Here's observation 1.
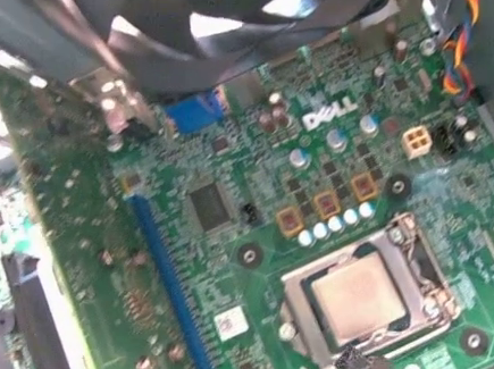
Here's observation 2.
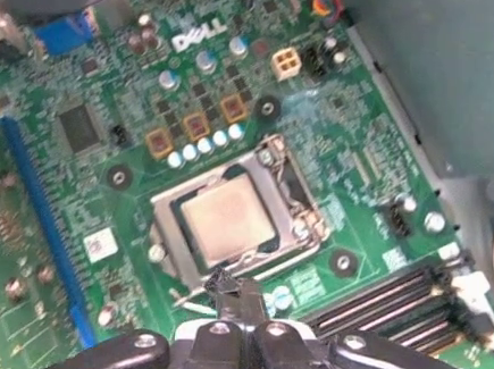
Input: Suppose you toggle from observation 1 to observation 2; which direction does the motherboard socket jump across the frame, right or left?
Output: left
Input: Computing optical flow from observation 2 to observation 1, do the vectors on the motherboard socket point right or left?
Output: right
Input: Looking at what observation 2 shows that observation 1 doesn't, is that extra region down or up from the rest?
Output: down
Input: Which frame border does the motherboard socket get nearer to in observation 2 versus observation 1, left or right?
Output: left
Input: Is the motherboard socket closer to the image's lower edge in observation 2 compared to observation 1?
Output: no
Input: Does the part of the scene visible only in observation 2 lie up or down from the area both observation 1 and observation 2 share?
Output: down
